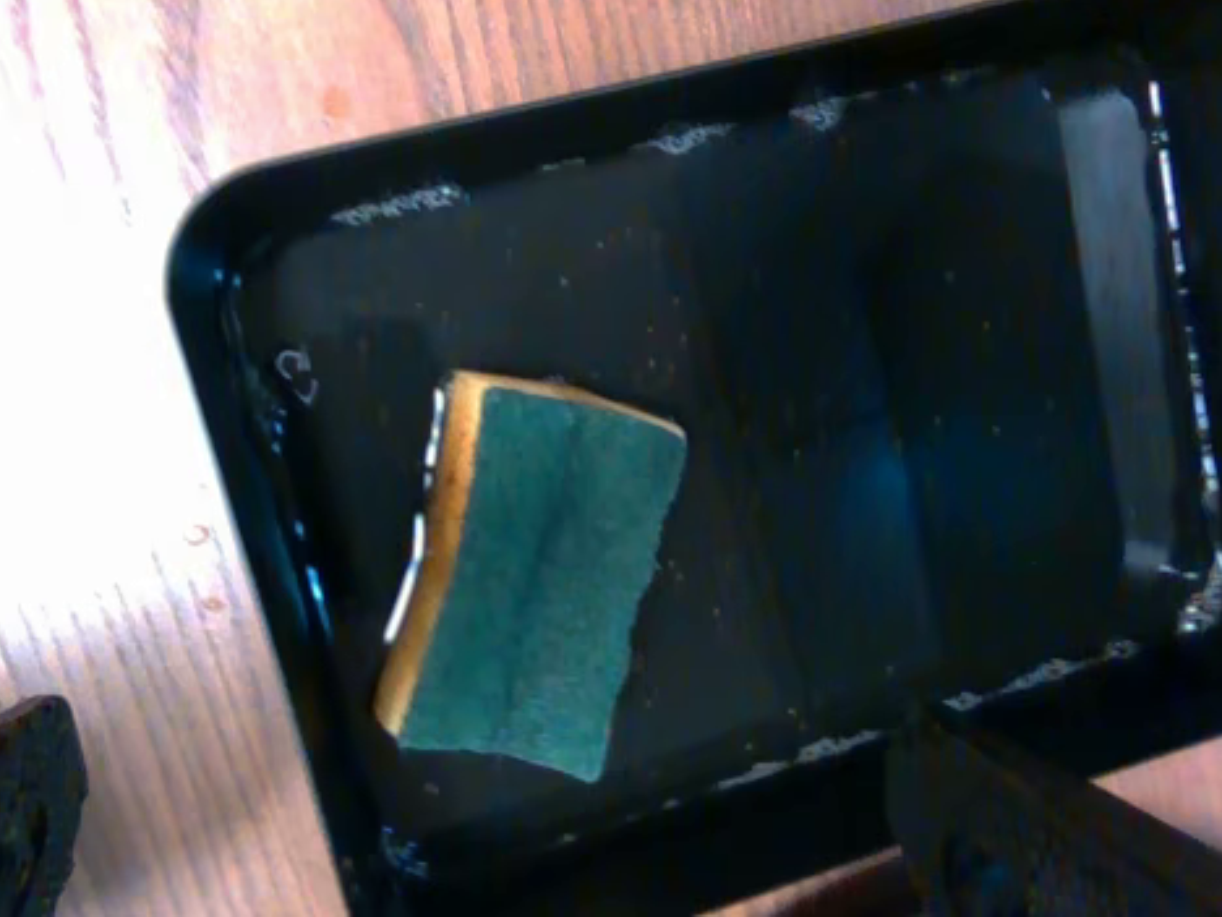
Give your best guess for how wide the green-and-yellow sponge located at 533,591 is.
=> 5.2 centimeters
